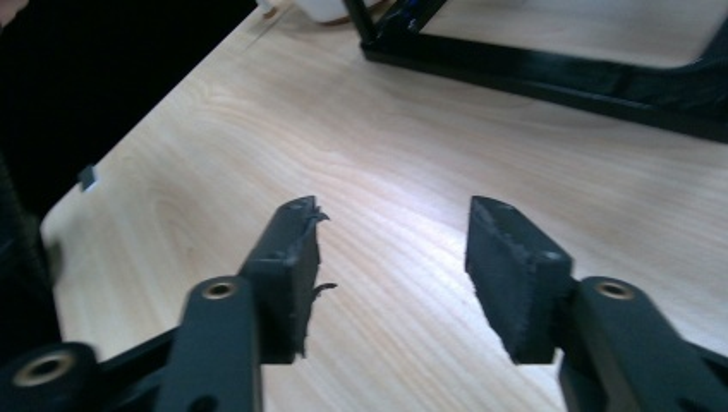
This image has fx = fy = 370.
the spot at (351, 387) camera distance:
187 millimeters
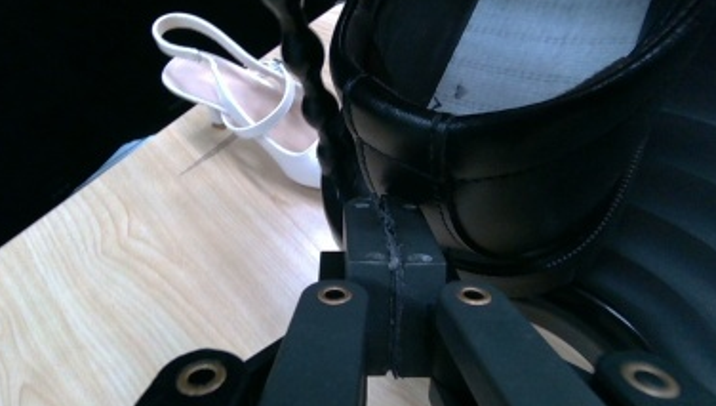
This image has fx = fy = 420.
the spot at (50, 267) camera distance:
340 millimeters
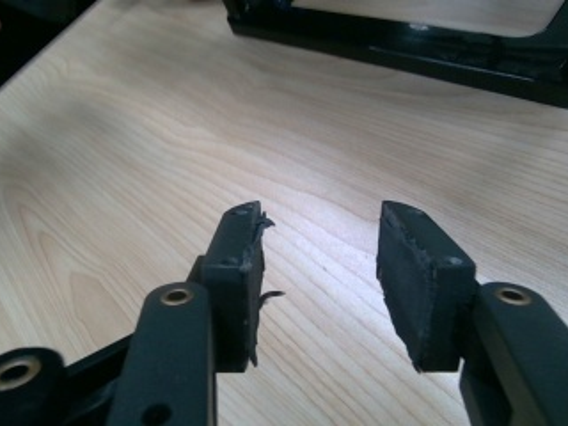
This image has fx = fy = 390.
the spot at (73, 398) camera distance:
63 millimeters
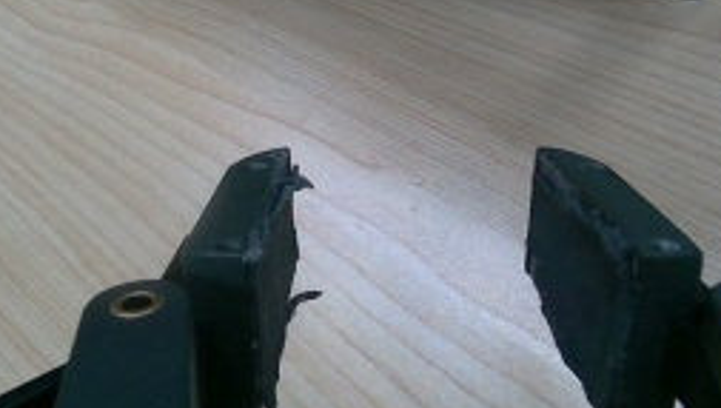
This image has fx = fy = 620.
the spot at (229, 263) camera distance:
72 millimeters
